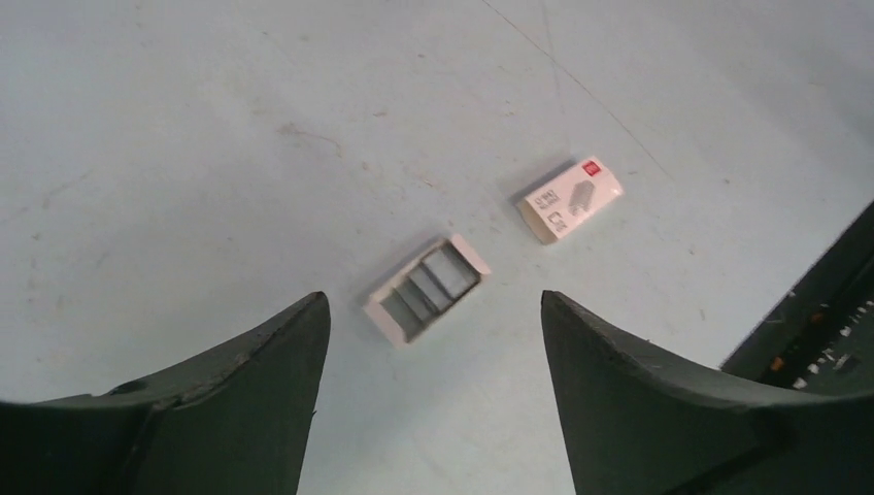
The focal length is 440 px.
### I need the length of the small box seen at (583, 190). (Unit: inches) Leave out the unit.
2

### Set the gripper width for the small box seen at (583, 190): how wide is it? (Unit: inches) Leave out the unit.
1

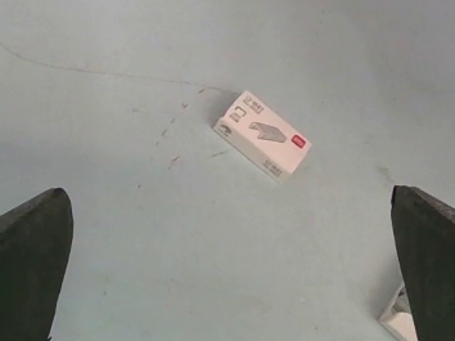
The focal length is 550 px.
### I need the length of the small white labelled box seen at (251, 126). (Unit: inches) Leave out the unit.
2

